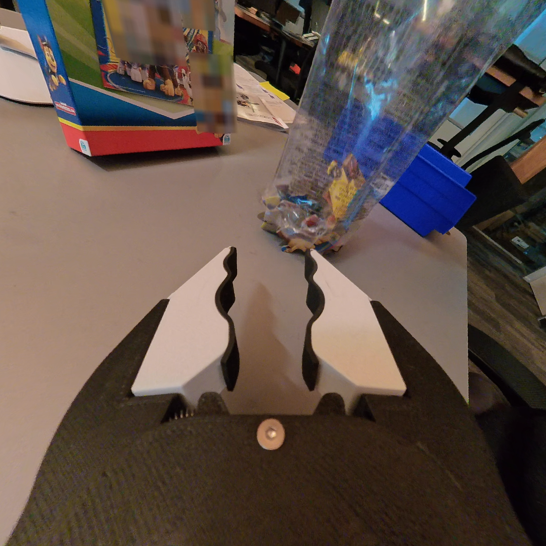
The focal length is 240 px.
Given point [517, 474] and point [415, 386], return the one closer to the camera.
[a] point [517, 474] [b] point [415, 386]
b
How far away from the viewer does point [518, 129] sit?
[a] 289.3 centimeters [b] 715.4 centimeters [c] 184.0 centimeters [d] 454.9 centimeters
d
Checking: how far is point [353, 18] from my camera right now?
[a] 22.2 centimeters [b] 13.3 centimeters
b
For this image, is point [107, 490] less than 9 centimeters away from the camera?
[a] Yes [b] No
a
